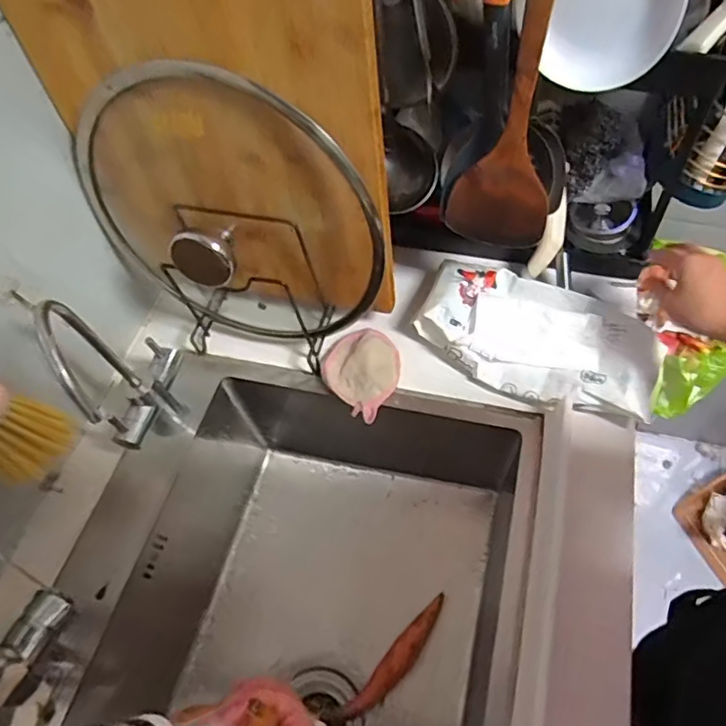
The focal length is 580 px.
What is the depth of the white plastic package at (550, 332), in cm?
66.5
